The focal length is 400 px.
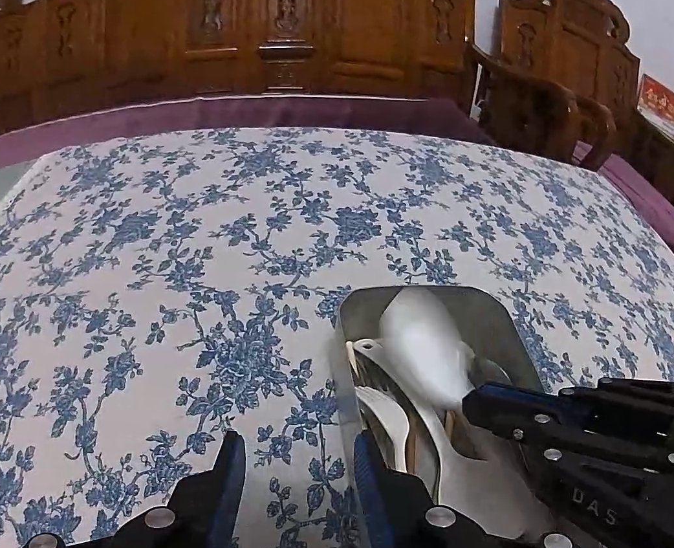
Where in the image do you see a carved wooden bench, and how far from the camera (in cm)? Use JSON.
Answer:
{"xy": [275, 19], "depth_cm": 102.3}

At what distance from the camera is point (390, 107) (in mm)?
1082

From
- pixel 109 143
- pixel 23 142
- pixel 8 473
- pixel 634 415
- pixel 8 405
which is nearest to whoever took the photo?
pixel 634 415

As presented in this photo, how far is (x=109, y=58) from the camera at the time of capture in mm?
974

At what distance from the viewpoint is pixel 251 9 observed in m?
0.998

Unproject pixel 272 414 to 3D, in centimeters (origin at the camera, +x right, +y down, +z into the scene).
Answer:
(-4.1, 9.0, 24.2)

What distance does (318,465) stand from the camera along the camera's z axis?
0.220 m

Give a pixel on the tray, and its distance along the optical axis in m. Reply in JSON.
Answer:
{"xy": [508, 324], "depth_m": 0.257}

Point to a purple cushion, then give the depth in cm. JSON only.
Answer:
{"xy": [235, 112], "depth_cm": 95.8}

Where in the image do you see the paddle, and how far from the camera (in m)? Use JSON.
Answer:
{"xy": [421, 350], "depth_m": 0.255}

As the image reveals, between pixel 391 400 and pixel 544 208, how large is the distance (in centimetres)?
42.4

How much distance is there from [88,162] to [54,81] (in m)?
0.880

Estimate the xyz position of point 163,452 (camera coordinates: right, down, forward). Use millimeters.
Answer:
(-107, 108, 211)

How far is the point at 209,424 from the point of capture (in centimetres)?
23.0

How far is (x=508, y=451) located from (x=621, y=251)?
435 mm

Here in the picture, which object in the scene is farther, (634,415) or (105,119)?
(105,119)

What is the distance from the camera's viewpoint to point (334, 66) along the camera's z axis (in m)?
1.116

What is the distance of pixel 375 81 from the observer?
115.2 centimetres

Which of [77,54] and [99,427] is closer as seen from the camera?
[99,427]

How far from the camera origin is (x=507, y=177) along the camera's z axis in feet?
1.872

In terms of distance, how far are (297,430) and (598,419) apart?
0.583 feet

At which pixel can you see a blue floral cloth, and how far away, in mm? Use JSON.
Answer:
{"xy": [173, 291], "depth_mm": 309}
